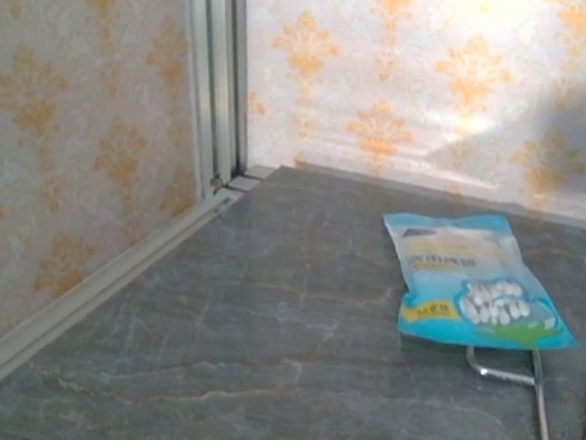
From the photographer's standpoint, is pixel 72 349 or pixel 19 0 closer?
pixel 72 349

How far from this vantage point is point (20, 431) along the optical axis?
264mm

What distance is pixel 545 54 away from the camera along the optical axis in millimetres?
441

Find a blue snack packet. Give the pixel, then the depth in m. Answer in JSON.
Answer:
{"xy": [477, 296], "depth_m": 0.324}

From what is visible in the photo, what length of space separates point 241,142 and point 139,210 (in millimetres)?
124

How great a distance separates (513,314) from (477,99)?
0.222 metres

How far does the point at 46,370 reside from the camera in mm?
299

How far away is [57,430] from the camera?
0.264 metres

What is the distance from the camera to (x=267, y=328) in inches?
12.98

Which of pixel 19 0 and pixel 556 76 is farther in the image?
pixel 556 76

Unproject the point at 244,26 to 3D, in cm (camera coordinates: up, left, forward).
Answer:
(16.6, 4.0, 53.4)

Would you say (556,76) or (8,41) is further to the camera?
(556,76)

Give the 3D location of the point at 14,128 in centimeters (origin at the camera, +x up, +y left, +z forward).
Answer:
(5.3, 16.4, 37.8)

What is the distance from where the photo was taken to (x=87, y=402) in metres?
0.279

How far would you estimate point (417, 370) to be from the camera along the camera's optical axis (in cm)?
29.9

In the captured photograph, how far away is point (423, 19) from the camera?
1.542 feet

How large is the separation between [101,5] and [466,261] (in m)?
0.294

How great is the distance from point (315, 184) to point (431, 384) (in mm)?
250
